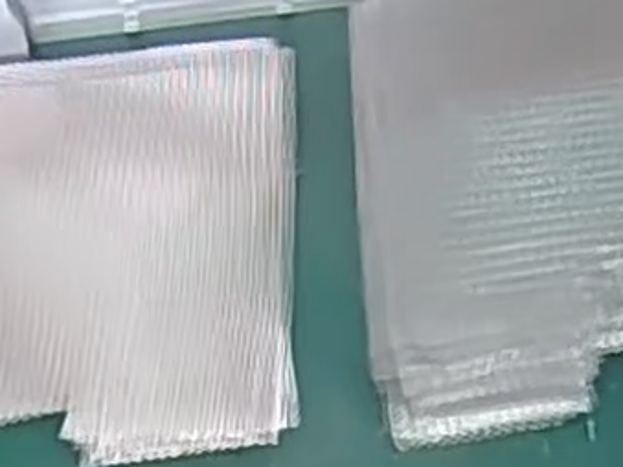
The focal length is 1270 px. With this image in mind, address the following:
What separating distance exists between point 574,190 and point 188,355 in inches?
8.49

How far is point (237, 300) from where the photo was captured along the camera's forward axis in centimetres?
67.5

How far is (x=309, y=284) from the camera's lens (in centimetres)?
69.6

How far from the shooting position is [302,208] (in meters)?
0.742

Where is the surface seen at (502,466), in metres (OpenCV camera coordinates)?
(0.092, 0.112, 0.608)

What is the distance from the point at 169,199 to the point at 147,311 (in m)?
0.084

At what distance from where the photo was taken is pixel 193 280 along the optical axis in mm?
682

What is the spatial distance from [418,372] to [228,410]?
96 mm

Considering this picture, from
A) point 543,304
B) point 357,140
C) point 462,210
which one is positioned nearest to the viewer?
point 543,304

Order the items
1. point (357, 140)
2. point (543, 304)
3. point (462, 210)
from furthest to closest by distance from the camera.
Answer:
point (357, 140) > point (462, 210) > point (543, 304)

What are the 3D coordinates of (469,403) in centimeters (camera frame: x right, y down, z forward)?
(7.6, 8.1, 60.4)

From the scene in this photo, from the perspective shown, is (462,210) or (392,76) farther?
(392,76)

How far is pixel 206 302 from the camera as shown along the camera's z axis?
67.1 centimetres

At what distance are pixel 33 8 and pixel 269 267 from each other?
0.999 feet

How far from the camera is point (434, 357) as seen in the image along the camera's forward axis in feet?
1.981

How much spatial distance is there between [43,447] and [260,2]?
39.2 cm

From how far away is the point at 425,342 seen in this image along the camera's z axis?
609 mm

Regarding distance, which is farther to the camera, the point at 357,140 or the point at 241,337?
the point at 357,140

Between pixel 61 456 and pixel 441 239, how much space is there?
220 mm

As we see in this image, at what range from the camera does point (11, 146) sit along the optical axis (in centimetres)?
76.9

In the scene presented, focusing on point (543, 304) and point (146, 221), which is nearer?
point (543, 304)

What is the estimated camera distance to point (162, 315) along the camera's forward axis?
0.665 m

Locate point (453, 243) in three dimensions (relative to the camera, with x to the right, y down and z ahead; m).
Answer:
(0.073, 0.005, 0.652)
